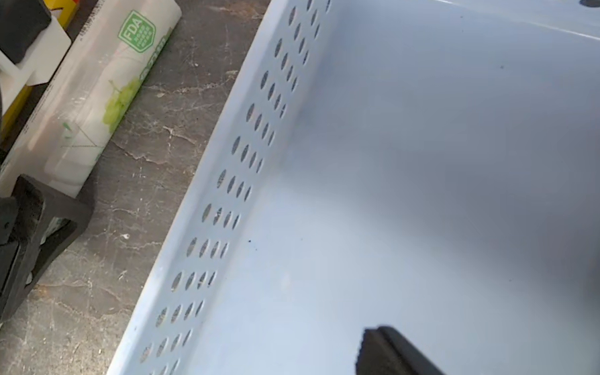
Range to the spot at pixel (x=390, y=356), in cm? It's roughly 9.9 cm from the lens.
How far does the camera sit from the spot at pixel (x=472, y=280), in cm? Maybe 25.0 cm.
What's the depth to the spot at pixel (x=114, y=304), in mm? Maybe 262 mm.
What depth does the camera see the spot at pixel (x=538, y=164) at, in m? Around 0.254 m.
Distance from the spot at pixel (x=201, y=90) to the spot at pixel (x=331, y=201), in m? roughly 0.098 m
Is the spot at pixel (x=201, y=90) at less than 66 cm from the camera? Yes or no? yes
